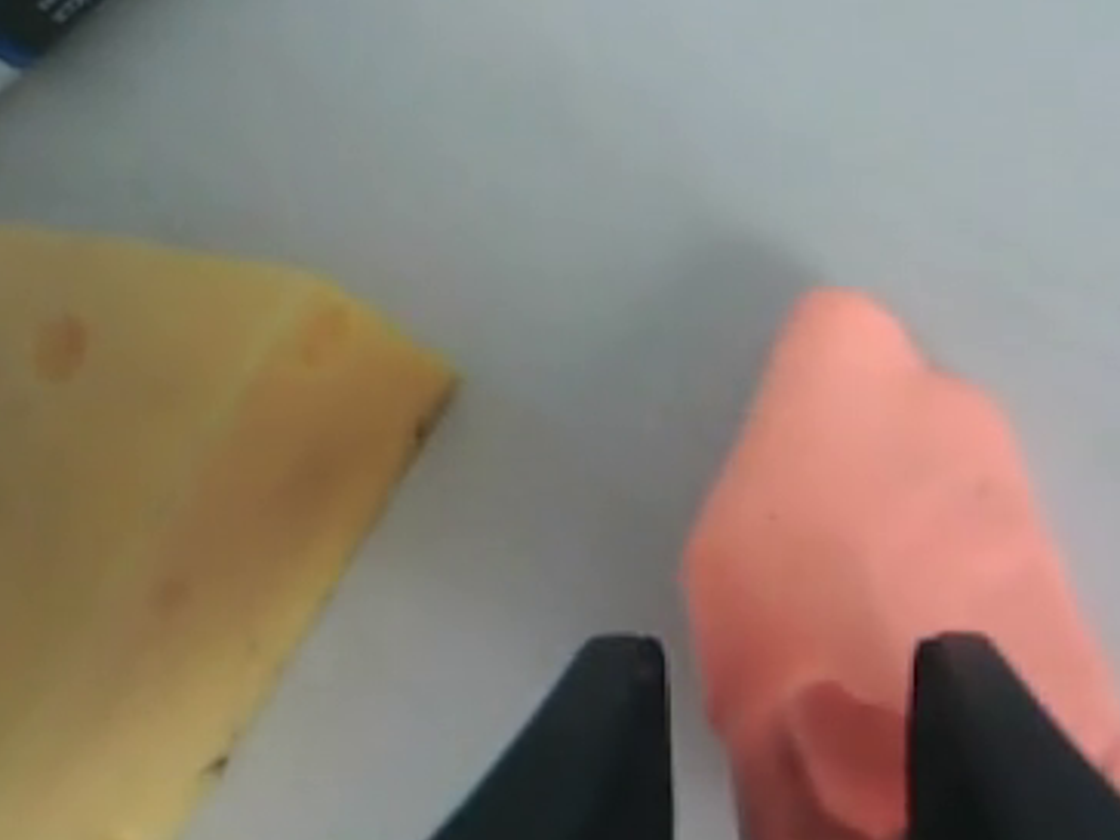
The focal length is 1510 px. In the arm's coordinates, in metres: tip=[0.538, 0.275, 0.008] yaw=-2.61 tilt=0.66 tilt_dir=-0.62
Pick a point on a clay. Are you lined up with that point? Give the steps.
Clay: at (881, 512)
Where the gripper would land if lowered straight down: (835, 744)
Offset right in the picture ≈ 0.001 m
Offset up in the picture ≈ 0.021 m
Picture right, in the arm's axes = (cos(yaw), sin(yaw)) = (cos(-2.61), sin(-2.61)) = (-0.862, -0.507)
Picture up, in the arm's axes = (-sin(yaw), cos(yaw)) = (0.507, -0.862)
Move = offset right × picture right + offset up × picture up = 0.001 × (-0.862, -0.507) + 0.021 × (0.507, -0.862) = (0.010, -0.019) m
Target = tip + move = (0.538, 0.275) + (0.010, -0.019) = (0.548, 0.256) m
Length of the move = √(0.010² + (-0.019)²) = 0.021 m
Lined up (within 0.02 m)? 0.021 ≥ 0.02, so no
